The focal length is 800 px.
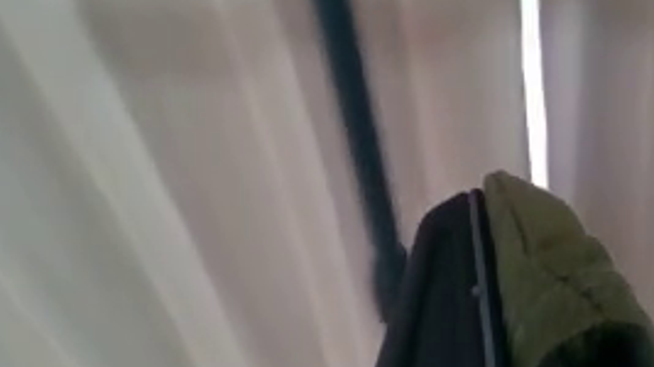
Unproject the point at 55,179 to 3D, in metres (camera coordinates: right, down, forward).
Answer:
(-0.264, -0.001, 0.827)

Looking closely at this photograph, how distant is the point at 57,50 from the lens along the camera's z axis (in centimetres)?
71.3

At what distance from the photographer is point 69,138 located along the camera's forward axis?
2.571ft

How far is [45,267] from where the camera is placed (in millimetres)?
929

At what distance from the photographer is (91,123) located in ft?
2.522

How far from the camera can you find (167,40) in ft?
2.269

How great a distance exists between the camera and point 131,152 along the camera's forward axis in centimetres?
79.2

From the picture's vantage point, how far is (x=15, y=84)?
2.442 ft

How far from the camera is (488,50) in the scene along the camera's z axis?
647 mm

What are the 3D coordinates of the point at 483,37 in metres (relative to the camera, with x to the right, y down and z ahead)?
(0.126, -0.116, 0.639)

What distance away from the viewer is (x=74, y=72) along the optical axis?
2.391ft
